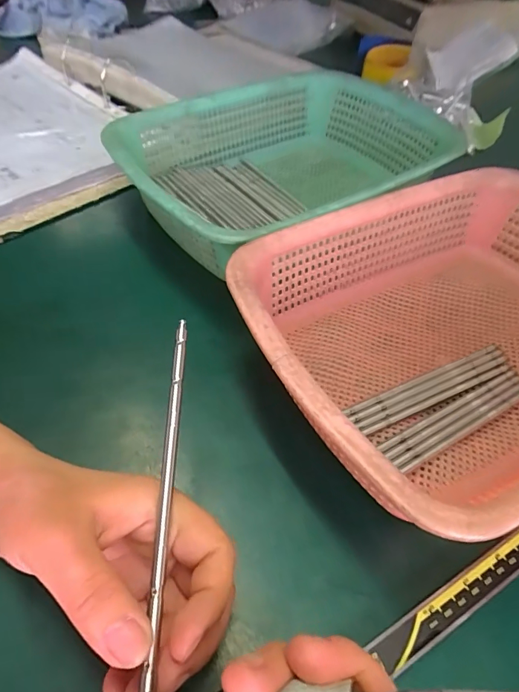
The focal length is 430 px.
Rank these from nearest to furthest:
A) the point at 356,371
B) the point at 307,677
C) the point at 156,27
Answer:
the point at 307,677
the point at 356,371
the point at 156,27

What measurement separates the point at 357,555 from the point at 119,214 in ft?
1.207

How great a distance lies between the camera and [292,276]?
32.2 cm

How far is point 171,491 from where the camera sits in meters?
0.187

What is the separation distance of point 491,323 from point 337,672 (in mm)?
300

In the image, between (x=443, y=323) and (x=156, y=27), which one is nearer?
(x=443, y=323)

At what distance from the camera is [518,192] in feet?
1.163

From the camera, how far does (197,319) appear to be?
1.142 feet

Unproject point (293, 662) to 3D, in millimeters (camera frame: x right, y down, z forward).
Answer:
(11, 99, 133)

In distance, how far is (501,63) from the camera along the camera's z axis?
57.3 cm

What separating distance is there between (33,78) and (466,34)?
58.5 cm

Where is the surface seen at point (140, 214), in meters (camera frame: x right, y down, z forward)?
(-0.118, -0.130, 0.427)

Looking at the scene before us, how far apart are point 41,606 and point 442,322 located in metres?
0.331

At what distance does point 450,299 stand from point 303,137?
28.4cm

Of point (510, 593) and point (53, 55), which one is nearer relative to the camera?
point (510, 593)

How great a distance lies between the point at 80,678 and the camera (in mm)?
195

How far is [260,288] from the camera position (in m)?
0.287

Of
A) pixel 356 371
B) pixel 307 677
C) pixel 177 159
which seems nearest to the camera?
pixel 307 677

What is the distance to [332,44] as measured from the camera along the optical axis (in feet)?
2.542

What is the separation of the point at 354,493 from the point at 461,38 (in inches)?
26.42

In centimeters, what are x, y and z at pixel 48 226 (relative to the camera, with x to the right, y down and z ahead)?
(-19.9, -11.3, 40.6)

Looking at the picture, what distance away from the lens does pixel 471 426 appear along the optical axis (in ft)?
0.938
